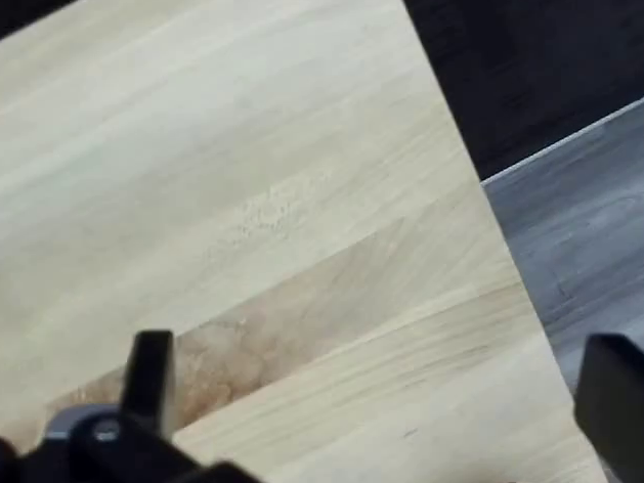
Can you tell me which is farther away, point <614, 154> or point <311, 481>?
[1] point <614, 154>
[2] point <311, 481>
1
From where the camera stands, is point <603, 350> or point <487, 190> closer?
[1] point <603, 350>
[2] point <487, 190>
1
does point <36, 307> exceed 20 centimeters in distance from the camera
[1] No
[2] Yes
2
